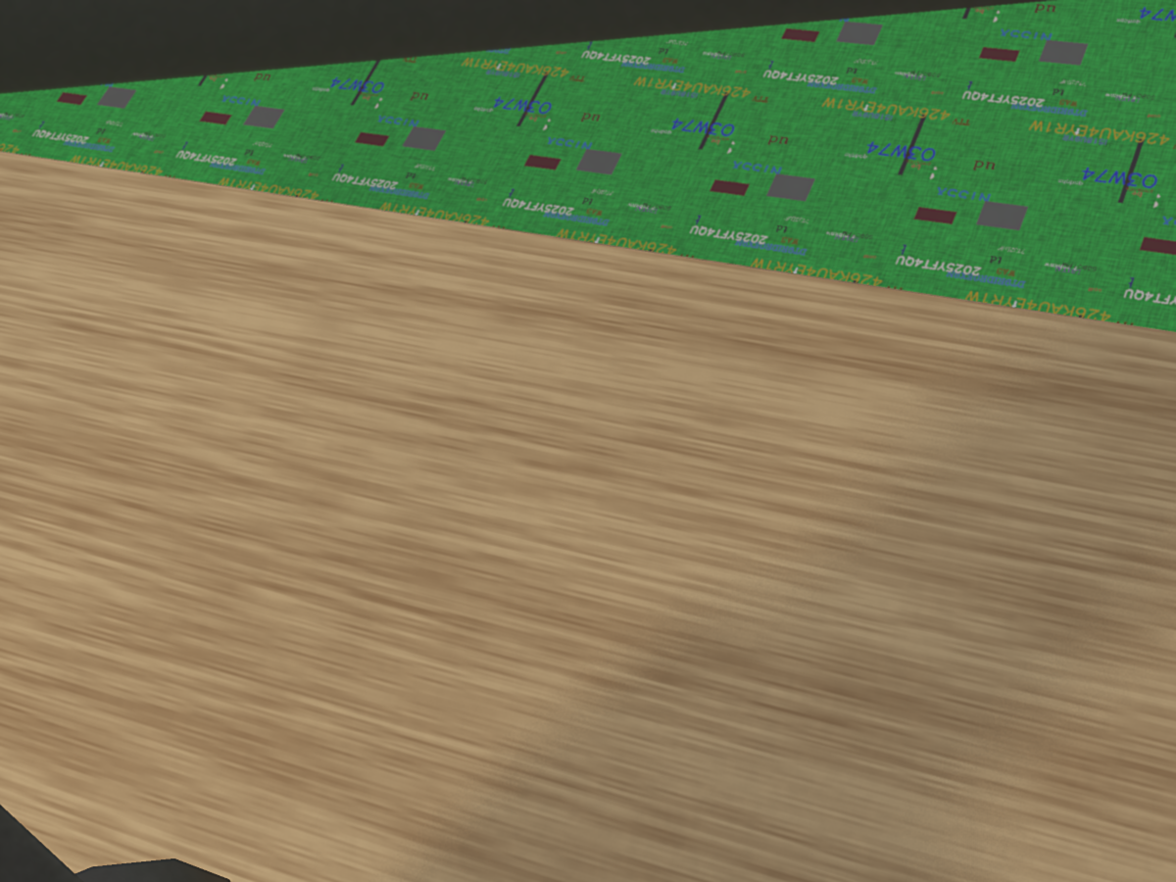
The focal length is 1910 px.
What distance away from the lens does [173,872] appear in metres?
0.453

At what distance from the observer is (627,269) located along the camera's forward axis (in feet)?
2.230

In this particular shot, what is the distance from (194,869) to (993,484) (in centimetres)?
27.0

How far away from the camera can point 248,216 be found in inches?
29.48

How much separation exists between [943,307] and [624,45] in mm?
1363

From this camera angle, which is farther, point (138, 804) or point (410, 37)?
point (138, 804)

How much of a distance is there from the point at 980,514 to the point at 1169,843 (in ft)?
0.385

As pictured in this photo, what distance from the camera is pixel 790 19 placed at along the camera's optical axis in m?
0.207

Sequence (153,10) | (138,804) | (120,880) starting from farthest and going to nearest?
1. (138,804)
2. (120,880)
3. (153,10)

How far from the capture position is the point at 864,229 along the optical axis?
1723mm

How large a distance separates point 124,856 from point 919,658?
0.832 feet

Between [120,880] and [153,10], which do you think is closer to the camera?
[153,10]

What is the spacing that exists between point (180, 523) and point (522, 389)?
129mm

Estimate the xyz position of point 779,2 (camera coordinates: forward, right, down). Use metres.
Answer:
(0.199, 0.020, -0.046)

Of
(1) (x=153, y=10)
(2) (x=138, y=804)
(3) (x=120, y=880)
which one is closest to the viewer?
(1) (x=153, y=10)

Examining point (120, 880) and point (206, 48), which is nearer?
point (206, 48)

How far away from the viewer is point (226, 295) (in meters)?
0.727

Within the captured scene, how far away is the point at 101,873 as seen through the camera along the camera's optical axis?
441 millimetres

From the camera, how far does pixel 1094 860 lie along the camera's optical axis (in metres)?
0.515

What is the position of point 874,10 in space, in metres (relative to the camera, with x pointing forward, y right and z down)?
(0.209, 0.031, -0.047)

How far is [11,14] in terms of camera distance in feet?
0.546

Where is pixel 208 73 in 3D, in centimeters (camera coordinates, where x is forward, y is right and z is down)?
(19.0, -3.8, -3.7)

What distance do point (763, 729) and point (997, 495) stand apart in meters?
0.103
